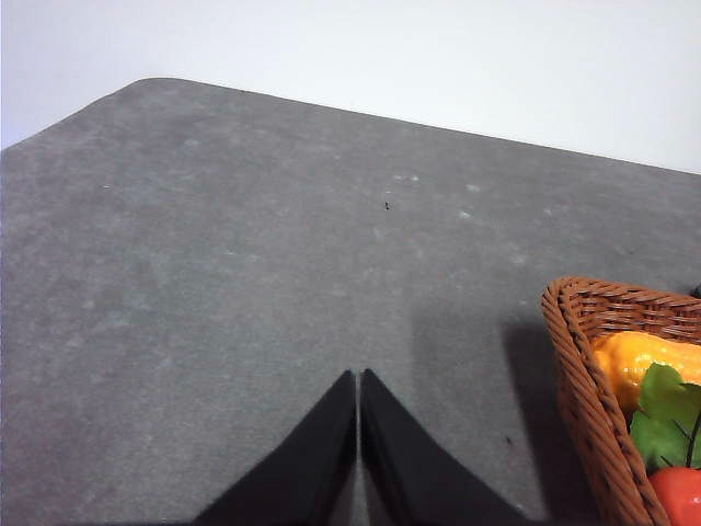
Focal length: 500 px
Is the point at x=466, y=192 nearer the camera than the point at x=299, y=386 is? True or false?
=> false
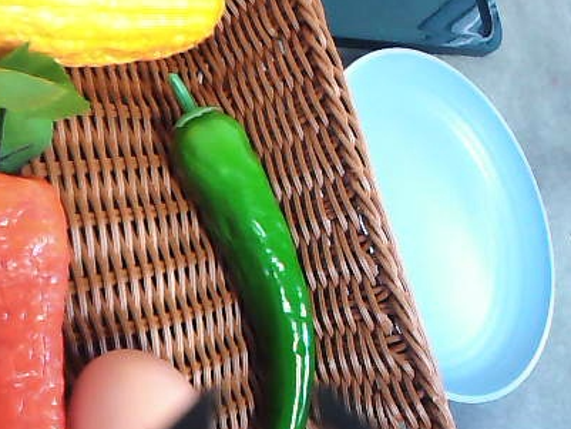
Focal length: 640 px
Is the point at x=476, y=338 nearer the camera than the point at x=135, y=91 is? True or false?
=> false
